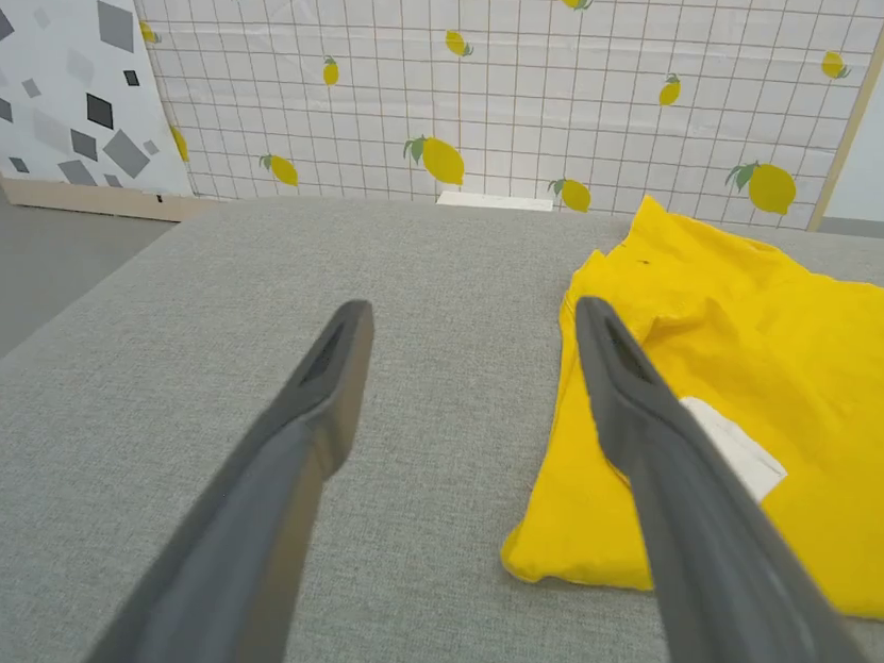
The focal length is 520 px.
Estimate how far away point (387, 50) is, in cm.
89.6
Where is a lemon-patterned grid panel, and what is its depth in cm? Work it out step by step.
Position in the image: (500, 52)
Edge pixels: (157, 70), (870, 70)
Span in the image = 870 - 157 = 713 px
Physical span ≈ 124.6 cm
Distance = focal length × physical span / span in the image = 520 × 124.6 / 713 = 90.9 cm
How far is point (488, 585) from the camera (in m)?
0.20
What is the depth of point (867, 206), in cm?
105.3
